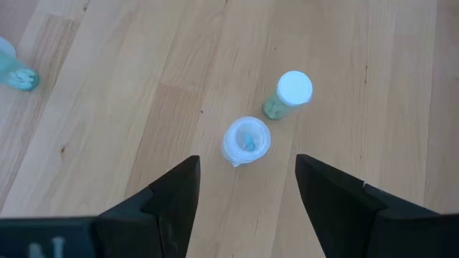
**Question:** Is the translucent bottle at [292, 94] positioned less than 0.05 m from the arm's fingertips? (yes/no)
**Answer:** no

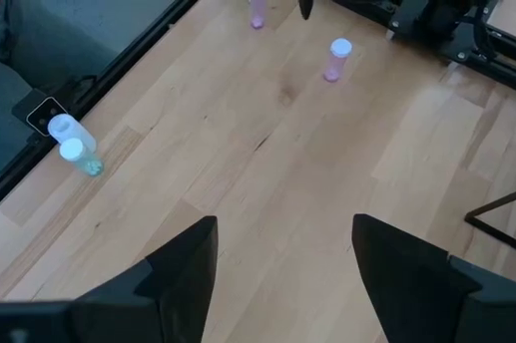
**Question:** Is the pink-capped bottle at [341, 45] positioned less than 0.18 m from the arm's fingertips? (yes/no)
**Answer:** no

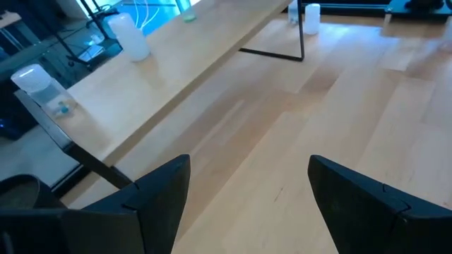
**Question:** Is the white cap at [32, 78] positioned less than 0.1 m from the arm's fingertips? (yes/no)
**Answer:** no

